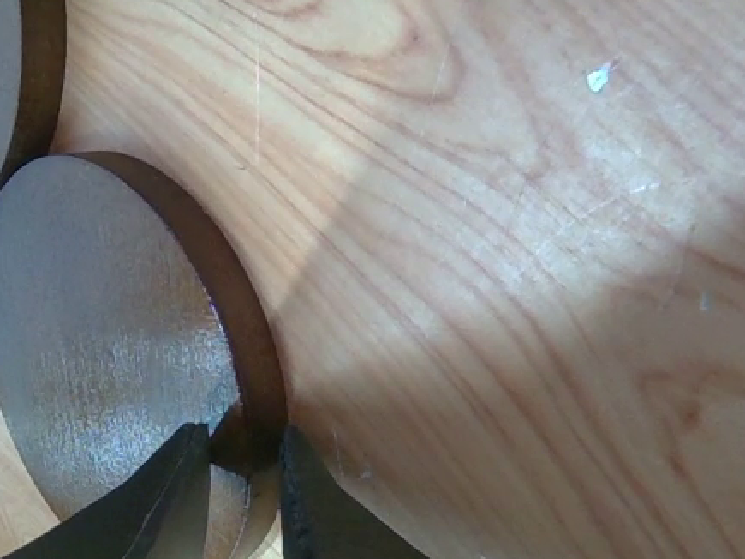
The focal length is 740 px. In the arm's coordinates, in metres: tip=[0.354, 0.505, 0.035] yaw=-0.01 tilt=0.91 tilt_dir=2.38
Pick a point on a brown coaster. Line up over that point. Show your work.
Brown coaster: pixel (124, 323)
Where the gripper would land: (241, 437)
Gap right in the image ~ -0.033 m
Gap up in the image ~ 0.018 m
Image right, in the arm's axes = (cos(yaw), sin(yaw)) = (cos(-0.01), sin(-0.01)) = (1.000, -0.010)
Image up, in the arm's axes = (-sin(yaw), cos(yaw)) = (0.010, 1.000)
Move = gap right * image right + gap up * image up = -0.033 * (1.000, -0.010) + 0.018 * (0.010, 1.000) = (-0.033, 0.018) m
Target = tip + move = (0.354, 0.505) + (-0.033, 0.018) = (0.321, 0.523) m
Length of the move = sqrt((-0.033)**2 + 0.018**2) = 0.038 m
Lined up already (within 0.02 m)? 0.038 >= 0.02, so no
